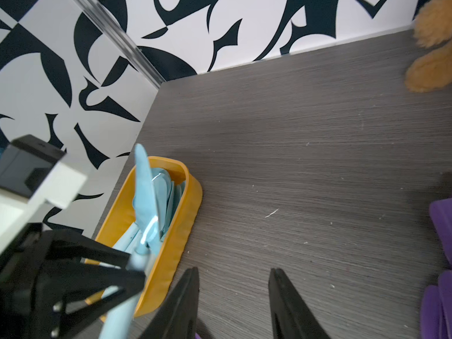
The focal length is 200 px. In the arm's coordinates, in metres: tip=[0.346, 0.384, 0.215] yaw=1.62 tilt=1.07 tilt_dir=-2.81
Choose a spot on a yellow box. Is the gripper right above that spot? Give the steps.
Yellow box: at (120, 217)
Spot straight below the gripper: (310, 286)
Gap right in the picture ≈ -0.324 m
Gap up in the picture ≈ 0.108 m
Picture right, in the arm's axes = (cos(yaw), sin(yaw)) = (cos(1.62), sin(1.62)) = (-0.049, 0.999)
Picture up, in the arm's axes = (-sin(yaw), cos(yaw)) = (-0.999, -0.049)
Move = gap right * picture right + gap up * picture up = -0.324 * (-0.049, 0.999) + 0.108 * (-0.999, -0.049) = (-0.092, -0.329) m
Goal = tip + move = (0.346, 0.384) + (-0.092, -0.329) = (0.254, 0.055) m
Length of the move = sqrt((-0.092)^2 + (-0.329)^2) = 0.342 m
Lined up (within 0.02 m)? 0.342 >= 0.02, so no
